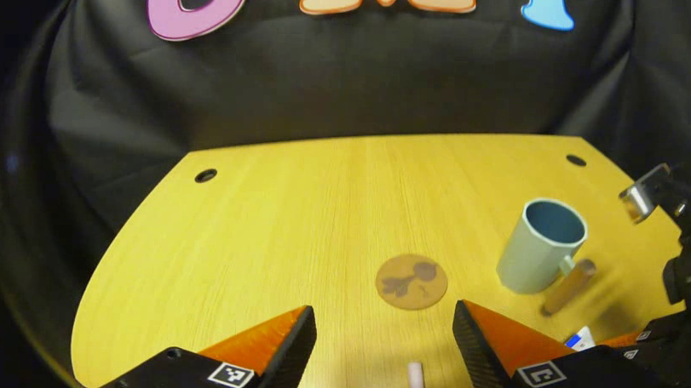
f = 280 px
[INFO] the round cork coaster located at (411, 281) depth (from camera) (centimetres): 31.7
[INFO] depth to pixel (233, 22) (centimetres): 42.2
[INFO] pixel (426, 226) depth value (centimetres): 40.2
[INFO] pixel (274, 37) depth estimate (centimetres): 46.3
